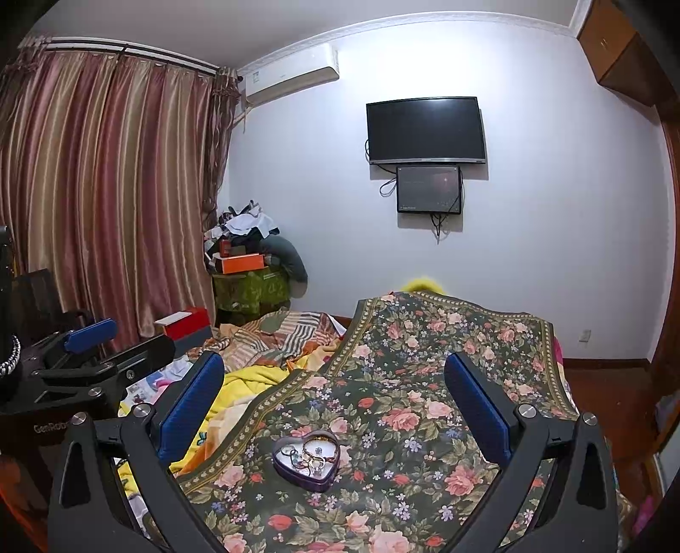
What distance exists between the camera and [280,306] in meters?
1.958

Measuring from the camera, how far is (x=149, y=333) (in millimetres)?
1444

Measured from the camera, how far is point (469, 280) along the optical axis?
1.461m

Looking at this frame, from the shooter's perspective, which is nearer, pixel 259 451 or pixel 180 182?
pixel 259 451

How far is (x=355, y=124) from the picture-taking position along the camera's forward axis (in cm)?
155.7

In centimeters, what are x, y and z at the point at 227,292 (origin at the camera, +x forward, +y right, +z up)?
(176.5, -74.0, -8.1)

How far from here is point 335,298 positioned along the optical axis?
6.307 ft

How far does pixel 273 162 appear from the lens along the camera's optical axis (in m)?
1.907

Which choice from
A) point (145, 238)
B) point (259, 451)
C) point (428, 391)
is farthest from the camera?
point (145, 238)

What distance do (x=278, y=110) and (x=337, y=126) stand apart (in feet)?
1.957

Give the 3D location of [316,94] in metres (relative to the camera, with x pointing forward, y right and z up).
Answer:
(1.619, -0.110, 1.409)

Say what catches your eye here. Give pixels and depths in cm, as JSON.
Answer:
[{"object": "jewelry", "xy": [312, 457], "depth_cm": 31.4}]

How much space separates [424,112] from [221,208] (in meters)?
1.785

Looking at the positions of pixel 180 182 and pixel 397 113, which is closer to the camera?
pixel 397 113

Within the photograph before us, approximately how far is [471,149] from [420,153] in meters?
0.315

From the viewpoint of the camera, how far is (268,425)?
402 mm

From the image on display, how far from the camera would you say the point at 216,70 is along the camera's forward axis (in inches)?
64.91

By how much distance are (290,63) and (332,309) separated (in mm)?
1968
